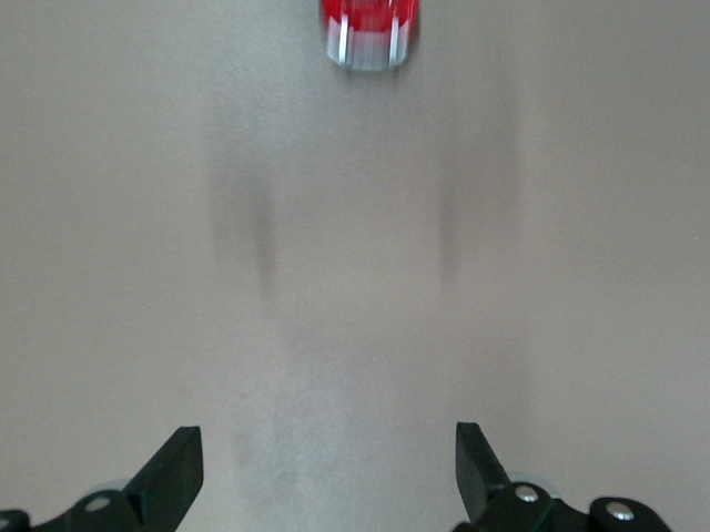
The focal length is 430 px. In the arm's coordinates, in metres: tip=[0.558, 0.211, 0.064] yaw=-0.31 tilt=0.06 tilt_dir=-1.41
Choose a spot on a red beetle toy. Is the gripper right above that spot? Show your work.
Red beetle toy: pixel (368, 32)
Going straight down, the gripper lands at: (335, 369)
Gap right in the picture ≈ 0.021 m
Gap up in the picture ≈ 0.171 m
Picture right, in the arm's axes = (cos(yaw), sin(yaw)) = (cos(-0.31), sin(-0.31)) = (0.952, -0.305)
Picture up, in the arm's axes = (-sin(yaw), cos(yaw)) = (0.305, 0.952)
Move = gap right * picture right + gap up * picture up = 0.021 * (0.952, -0.305) + 0.171 * (0.305, 0.952) = (0.072, 0.156) m
New position = tip + move = (0.558, 0.211) + (0.072, 0.156) = (0.630, 0.367) m
Length of the move = sqrt(0.072^2 + 0.156^2) = 0.172 m
Lined up (within 0.02 m)? 0.172 >= 0.02, so no
